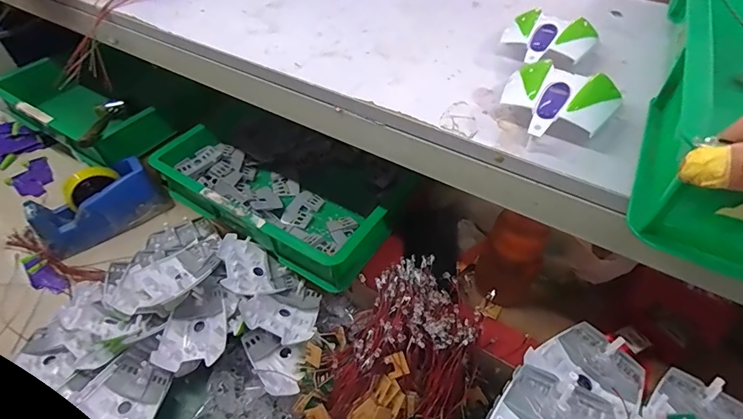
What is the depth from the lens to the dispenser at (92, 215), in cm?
74.4
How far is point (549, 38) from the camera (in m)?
0.42
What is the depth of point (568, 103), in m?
0.34
